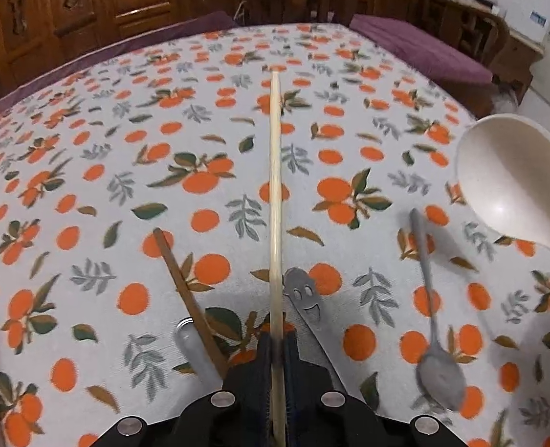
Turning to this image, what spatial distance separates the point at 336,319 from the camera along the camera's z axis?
0.520 feet

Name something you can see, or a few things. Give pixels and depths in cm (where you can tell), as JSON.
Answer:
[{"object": "dark brown chopstick", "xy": [187, 296], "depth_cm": 16.4}, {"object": "small grey metal spoon", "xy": [436, 358], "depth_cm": 14.3}, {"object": "long pale wooden chopstick", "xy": [275, 188]}]

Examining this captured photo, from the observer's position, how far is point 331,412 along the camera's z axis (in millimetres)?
67

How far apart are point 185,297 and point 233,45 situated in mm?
402

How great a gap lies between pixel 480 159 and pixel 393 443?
118 millimetres

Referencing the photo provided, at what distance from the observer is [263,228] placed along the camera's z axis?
19.4 centimetres

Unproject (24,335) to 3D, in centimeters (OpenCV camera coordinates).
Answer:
(-17.1, 6.7, 14.0)

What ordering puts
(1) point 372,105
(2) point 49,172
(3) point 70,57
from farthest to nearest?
(3) point 70,57 → (1) point 372,105 → (2) point 49,172

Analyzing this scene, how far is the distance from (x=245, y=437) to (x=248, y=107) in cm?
27.9

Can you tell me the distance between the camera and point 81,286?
0.165m

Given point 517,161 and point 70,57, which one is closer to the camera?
point 517,161

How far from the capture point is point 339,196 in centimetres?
21.3

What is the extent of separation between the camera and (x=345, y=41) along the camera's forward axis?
442 millimetres

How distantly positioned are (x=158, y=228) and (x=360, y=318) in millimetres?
141

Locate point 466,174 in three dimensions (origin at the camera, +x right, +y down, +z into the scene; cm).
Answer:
(8.6, -2.5, 11.6)

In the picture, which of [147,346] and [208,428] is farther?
[147,346]

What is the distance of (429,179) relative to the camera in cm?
23.2

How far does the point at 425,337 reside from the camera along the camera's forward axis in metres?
0.151
